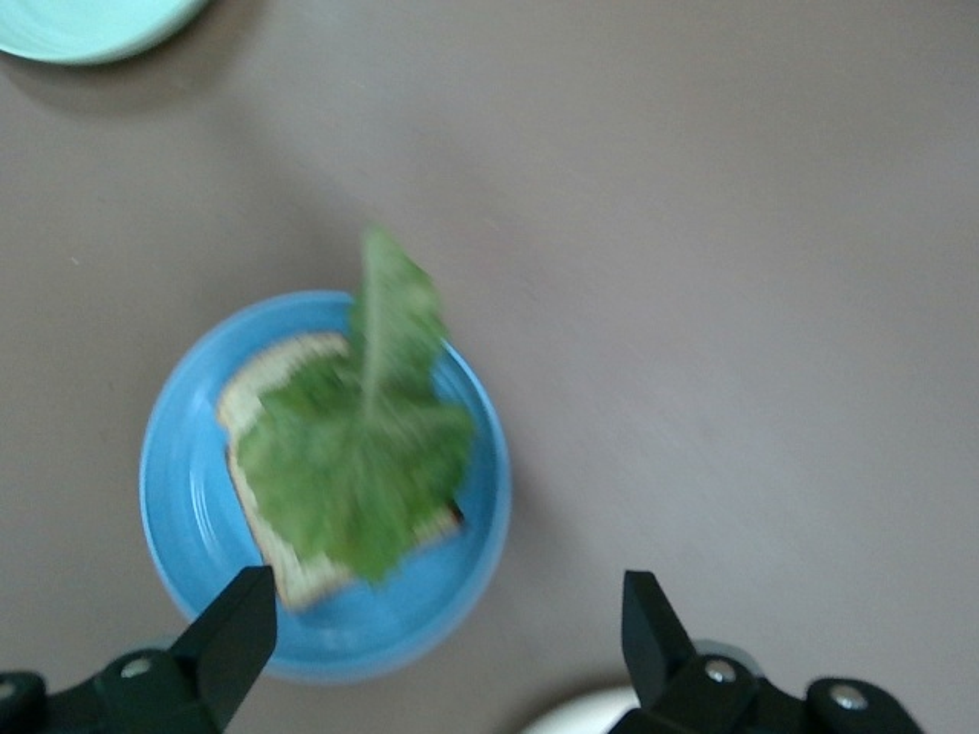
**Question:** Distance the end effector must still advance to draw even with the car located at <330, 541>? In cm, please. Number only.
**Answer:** Can't see any car.

**Question:** Can you see the blue plate?
**Answer:** Yes.

